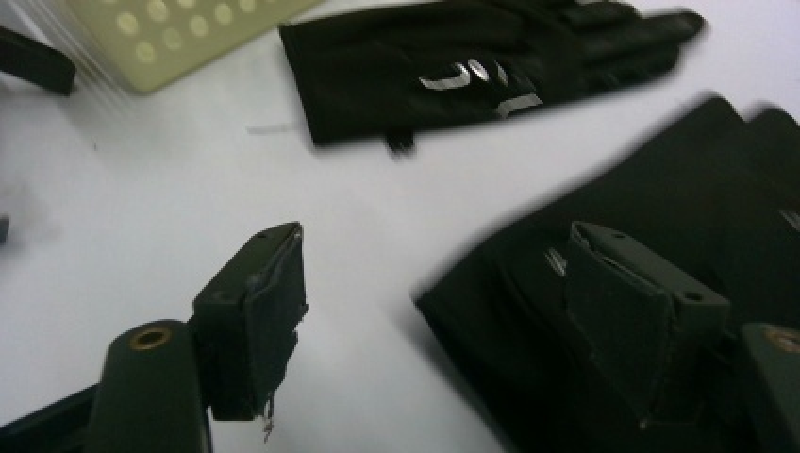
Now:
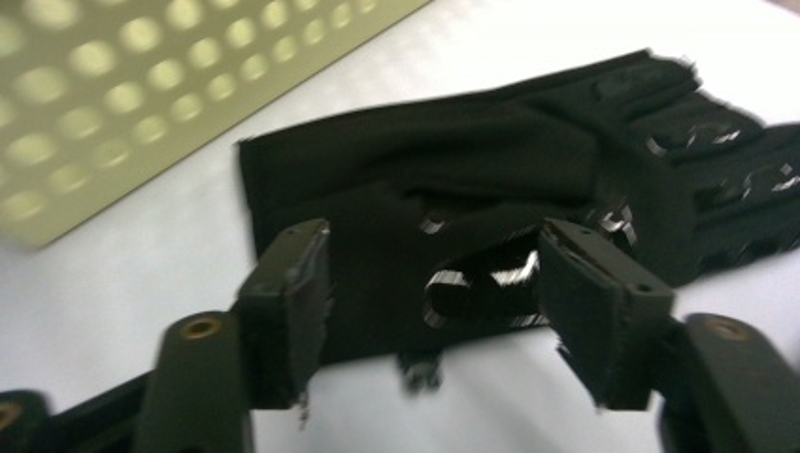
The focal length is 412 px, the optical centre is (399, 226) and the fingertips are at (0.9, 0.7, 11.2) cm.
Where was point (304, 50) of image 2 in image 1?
out of view
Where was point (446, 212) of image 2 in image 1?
[422, 55]
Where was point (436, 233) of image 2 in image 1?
[416, 64]
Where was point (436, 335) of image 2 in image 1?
[412, 119]
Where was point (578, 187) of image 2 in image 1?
[507, 43]
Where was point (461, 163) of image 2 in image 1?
[431, 35]
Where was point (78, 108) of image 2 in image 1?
out of view
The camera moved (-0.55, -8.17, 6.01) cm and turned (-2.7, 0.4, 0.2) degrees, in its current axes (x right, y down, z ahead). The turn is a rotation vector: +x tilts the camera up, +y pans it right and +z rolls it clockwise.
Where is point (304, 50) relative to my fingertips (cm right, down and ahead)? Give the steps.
Same point in image 1: out of view, so can't triangulate
Depth by eye ~ 17.5 cm
Right of the camera = (x - centre x) * depth / focal length = (304 - 399) * 17.5 / 412 = -4.0 cm
Down from the camera = (y - centre y) * depth / focal length = (50 - 226) * 17.5 / 412 = -7.5 cm
From the fingertips = (right, down, depth) - fingertips = (-4.0, -7.5, 17.5) - (0.9, 0.7, 11.2) = (-4.9, -8.2, 6.3) cm
Would the fingertips close on that exact spot? no
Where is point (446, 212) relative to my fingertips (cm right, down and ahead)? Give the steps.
Same point in image 1: (422, 55)
Lens distortion: small
Without the rotation = (422, 55) rotated by (2.7, -0.4, -0.2) degrees = (419, 32)
Shift in y = 32 - 212 = -180 px
Pixels from centre = 32 - 226 = -194 px
Depth = (focal length * move down - pixels from centre * move ahead) / shift = (412 * (-8.17) - (-194) * 6.01) / (-180) = (-3366.04 - (-1165.94)) / (-180) = -2200.1 / (-180) = 12.2 cm
Right of the camera = (x - centre x) * depth / focal length = (446 - 399) * 12.2 / 412 = 1.4 cm
Down from the camera = (y - centre y) * depth / focal length = (212 - 226) * 12.2 / 412 = -0.4 cm
From the fingertips = (right, down, depth) - fingertips = (1.4, -0.4, 12.2) - (0.9, 0.7, 11.2) = (0.5, -1.1, 1.0) cm
Would the fingertips close on that exact spot? maybe
